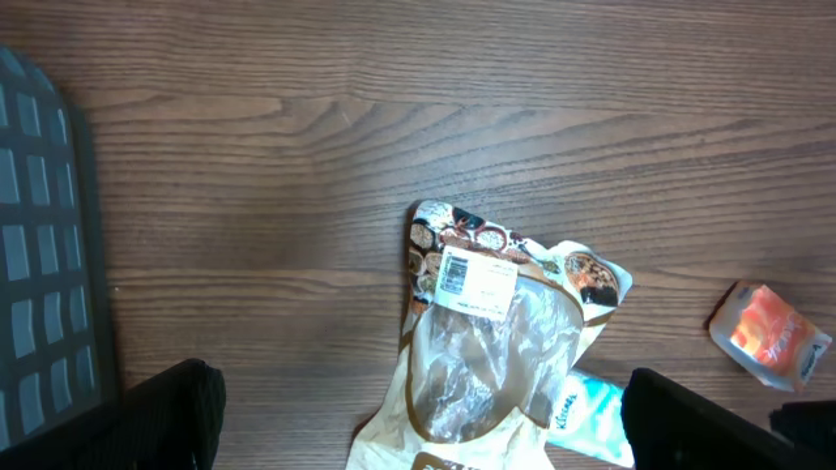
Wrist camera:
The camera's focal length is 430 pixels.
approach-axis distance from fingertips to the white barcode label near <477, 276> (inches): 6
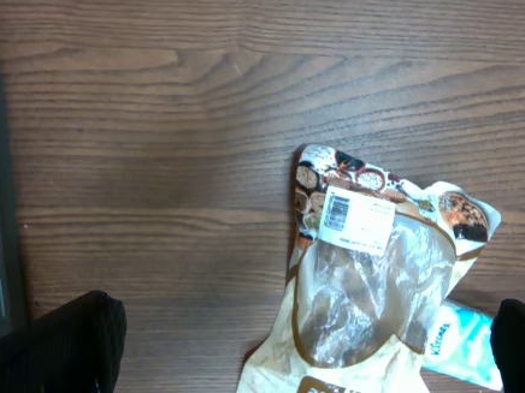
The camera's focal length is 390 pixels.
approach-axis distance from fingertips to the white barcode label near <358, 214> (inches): 6
